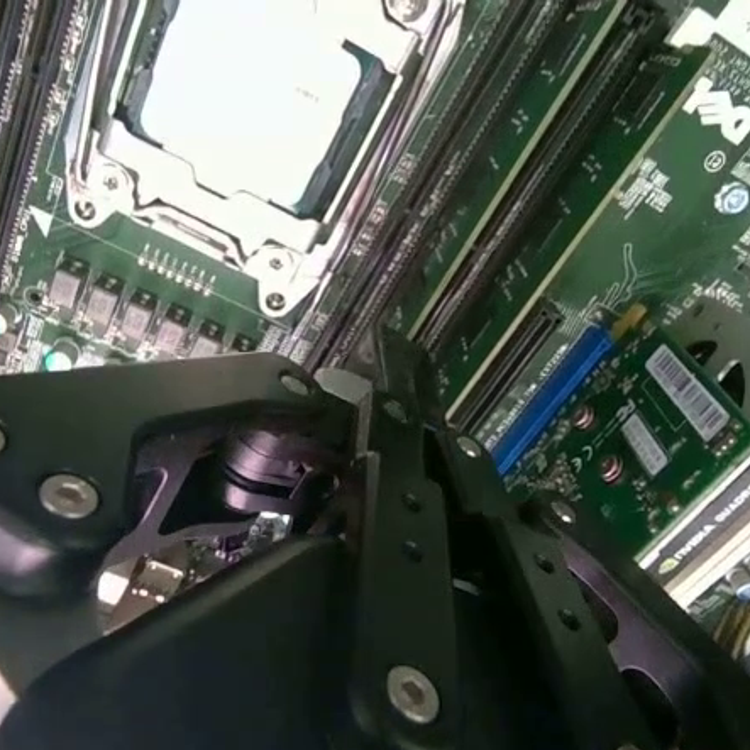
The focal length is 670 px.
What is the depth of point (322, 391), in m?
0.125
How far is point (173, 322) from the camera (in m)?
0.189
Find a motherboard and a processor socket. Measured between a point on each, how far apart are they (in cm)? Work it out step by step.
Motherboard: pixel (537, 185), depth ≈ 17.1 cm
Processor socket: pixel (254, 114), depth ≈ 15.9 cm
Offset in the image plane ≈ 7.2 cm
Depth offset = 17.1 − 15.9 = 1.2 cm
Straight-line distance = √(offset in the image plane² + depth offset²) = √(7.2² + 1.2²) = 7.3 cm
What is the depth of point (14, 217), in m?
0.180
